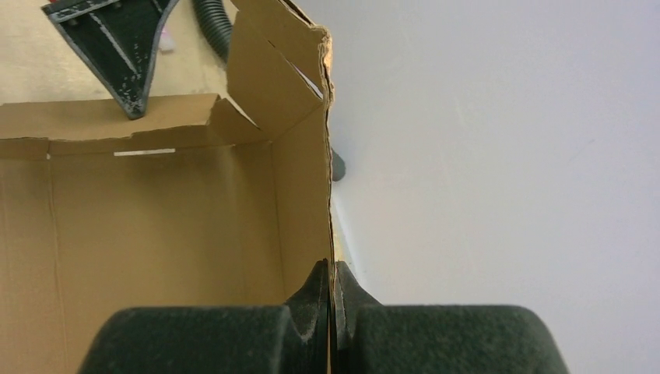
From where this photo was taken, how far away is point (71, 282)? 30.8cm.
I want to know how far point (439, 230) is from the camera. 60.5cm.
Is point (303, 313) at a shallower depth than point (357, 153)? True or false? True.
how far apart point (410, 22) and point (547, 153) 29.1cm.
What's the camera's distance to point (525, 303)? 54.9cm.
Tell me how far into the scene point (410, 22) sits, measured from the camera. 54.2cm.
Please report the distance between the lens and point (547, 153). 48.1cm.
